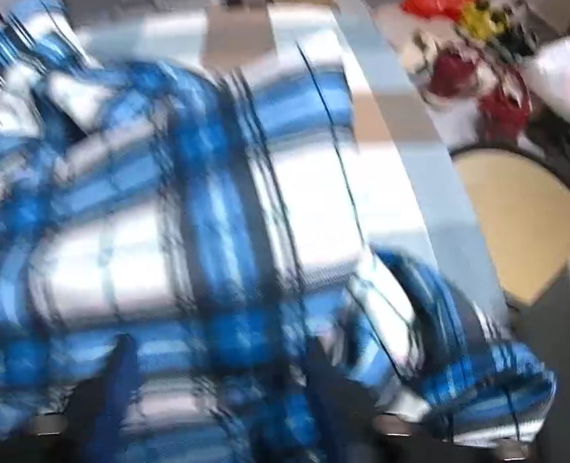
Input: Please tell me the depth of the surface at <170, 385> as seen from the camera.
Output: 13.6 cm
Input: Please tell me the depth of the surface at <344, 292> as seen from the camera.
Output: 14.3 cm
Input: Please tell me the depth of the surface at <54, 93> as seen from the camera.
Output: 21.6 cm
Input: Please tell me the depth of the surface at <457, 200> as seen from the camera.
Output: 20.6 cm
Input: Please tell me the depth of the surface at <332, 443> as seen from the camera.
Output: 8.2 cm
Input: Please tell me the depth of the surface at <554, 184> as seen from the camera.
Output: 42.7 cm
